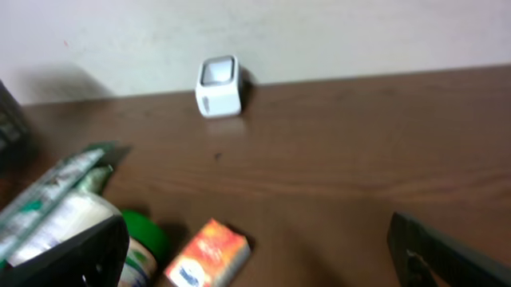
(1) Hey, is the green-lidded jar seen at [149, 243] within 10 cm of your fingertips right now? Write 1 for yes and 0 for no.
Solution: 0
